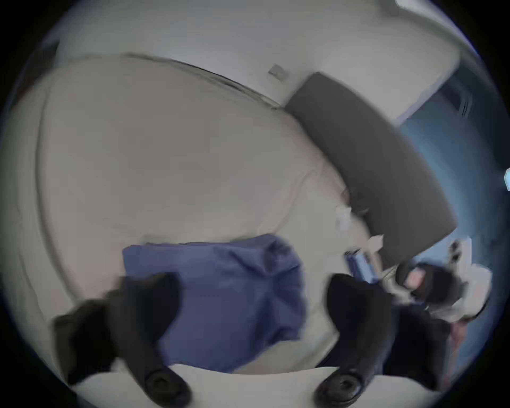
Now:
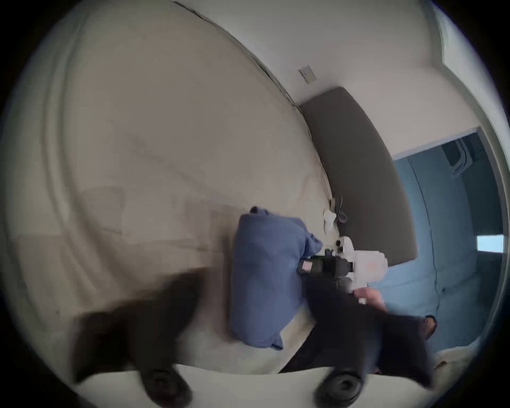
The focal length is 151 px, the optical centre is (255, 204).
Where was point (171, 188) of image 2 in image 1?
[115, 240]
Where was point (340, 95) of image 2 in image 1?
[320, 80]
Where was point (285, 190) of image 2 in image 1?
[259, 204]
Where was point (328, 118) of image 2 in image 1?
[316, 108]
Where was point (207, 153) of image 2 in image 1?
[146, 201]
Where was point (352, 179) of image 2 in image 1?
[361, 161]
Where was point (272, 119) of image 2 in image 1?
[240, 133]
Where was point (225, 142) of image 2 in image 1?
[168, 182]
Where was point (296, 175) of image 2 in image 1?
[281, 182]
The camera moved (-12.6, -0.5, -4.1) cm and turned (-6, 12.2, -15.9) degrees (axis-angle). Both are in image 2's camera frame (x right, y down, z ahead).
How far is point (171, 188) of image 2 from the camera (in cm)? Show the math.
Same point in image 1: (115, 240)
Lens distortion: too large to triangulate
Depth ~ 13.7 cm
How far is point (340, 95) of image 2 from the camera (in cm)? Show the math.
Same point in image 1: (320, 80)
Lens distortion: too large to triangulate
Depth ~ 95.0 cm
